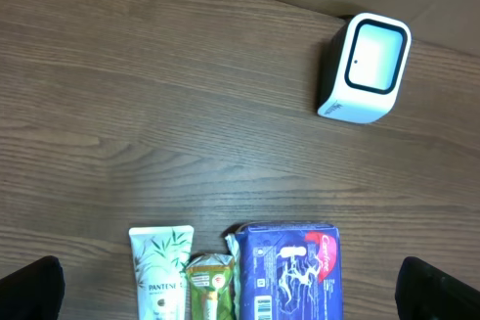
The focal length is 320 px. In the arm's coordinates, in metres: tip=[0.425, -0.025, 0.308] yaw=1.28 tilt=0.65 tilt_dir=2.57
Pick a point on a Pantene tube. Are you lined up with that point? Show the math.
Pantene tube: at (160, 244)
Spot straight below the gripper: (171, 228)
Gap right in the picture ≈ -0.012 m
Gap up in the picture ≈ -0.018 m
Picture right, in the arm's axes = (cos(yaw), sin(yaw)) = (cos(1.28), sin(1.28)) = (0.287, 0.958)
Picture up, in the arm's axes = (-sin(yaw), cos(yaw)) = (-0.958, 0.287)
Move = gap right * picture right + gap up * picture up = -0.012 * (0.287, 0.958) + (-0.018) * (-0.958, 0.287) = (0.014, -0.017) m
New position = tip + move = (0.425, -0.025) + (0.014, -0.017) = (0.439, -0.042) m
Distance to move = sqrt(0.014^2 + (-0.017)^2) = 0.022 m
Lined up (within 0.02 m)? 0.022 >= 0.02, so no
